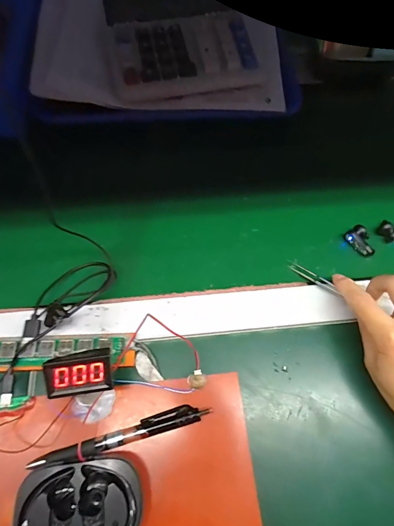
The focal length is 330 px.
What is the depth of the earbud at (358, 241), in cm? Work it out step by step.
Edge pixels: (350, 228), (370, 256)
Physical size parallel to the image plane ≈ 3.8 cm
Apparent size = √((370 - 350)² + (256 - 228)²) = 34 px
Depth = focal length · physical size / apparent size = 330 · 3.8 / 34 = 36.9 cm
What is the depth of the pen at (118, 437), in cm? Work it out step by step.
Edge pixels: (29, 469), (204, 409)
Physical size parallel to the image plane ≈ 14.9 cm
Apparent size = √((204 - 29)² + (469 - 409)²) = 185 px
Depth = focal length · physical size / apparent size = 330 · 14.9 / 185 = 26.6 cm
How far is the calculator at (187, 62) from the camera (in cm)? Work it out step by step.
Edge pixels: (112, 64), (254, 50)
Physical size parallel to the image plane ≈ 18.4 cm
Apparent size = √((254 - 112)² + (64 - 50)²) = 143 px
Depth = focal length · physical size / apparent size = 330 · 18.4 / 143 = 42.5 cm
